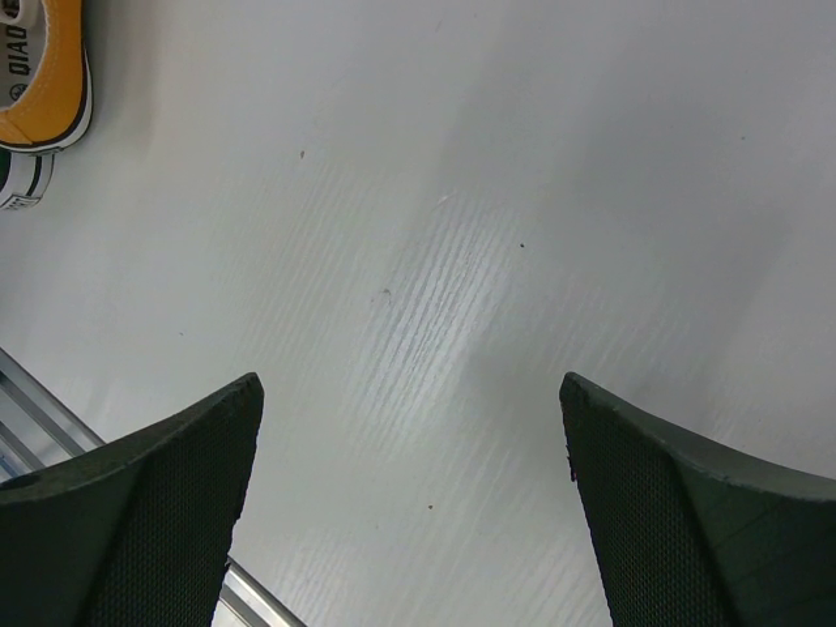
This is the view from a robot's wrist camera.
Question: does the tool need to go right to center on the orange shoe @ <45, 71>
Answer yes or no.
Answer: no

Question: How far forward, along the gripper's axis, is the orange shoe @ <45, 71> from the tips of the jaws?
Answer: 7.2 in

